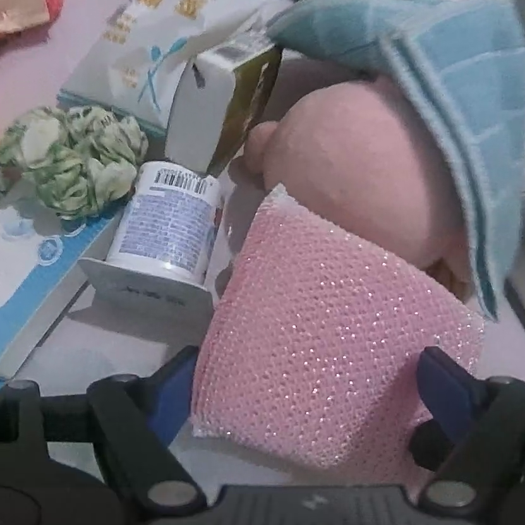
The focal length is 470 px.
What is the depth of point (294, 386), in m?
0.138
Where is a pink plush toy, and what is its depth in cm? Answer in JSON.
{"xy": [359, 156], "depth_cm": 19.4}
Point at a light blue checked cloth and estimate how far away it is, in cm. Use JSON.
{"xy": [460, 93], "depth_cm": 18.3}
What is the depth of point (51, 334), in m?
0.218
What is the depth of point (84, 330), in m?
0.222
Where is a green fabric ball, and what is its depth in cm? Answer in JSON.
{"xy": [75, 160], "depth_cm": 19.8}
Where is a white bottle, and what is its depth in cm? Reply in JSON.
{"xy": [170, 226], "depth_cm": 19.8}
